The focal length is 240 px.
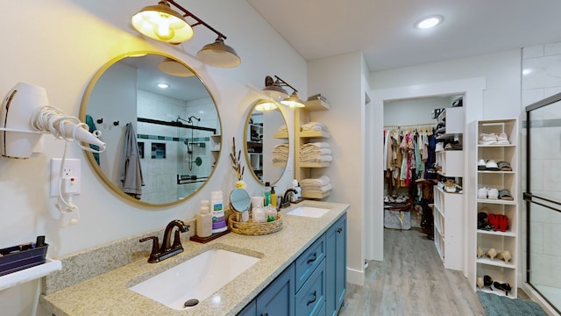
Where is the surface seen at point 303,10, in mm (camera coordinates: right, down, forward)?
(183, -1159, 1912)

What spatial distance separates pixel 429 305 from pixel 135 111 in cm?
282

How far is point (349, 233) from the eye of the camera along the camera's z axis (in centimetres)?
270

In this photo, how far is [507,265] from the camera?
7.99ft

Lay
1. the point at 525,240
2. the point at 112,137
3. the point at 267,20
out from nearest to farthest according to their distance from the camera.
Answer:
the point at 112,137 → the point at 267,20 → the point at 525,240

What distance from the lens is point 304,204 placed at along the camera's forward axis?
2.42 metres

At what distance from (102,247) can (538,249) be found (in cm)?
366

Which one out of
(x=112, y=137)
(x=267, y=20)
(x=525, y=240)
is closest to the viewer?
(x=112, y=137)

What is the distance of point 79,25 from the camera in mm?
916

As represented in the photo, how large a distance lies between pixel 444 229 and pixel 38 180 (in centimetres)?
363

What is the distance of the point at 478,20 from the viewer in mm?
2039

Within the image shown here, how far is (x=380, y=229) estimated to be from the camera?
3197 millimetres

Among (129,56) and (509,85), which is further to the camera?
(509,85)

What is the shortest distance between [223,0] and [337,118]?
165 centimetres

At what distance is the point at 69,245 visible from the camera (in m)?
0.88

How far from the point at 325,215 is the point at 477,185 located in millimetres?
1830

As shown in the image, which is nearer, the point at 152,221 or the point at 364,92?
the point at 152,221

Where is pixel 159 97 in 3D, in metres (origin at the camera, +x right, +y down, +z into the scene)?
(-0.61, -0.30, 1.23)

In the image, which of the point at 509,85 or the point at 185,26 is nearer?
the point at 185,26

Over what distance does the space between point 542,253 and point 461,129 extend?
144 centimetres

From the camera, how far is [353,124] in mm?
2666

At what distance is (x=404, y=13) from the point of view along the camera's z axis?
6.36 feet

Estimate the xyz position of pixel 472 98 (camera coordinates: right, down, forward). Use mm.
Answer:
(2155, -663, 2713)
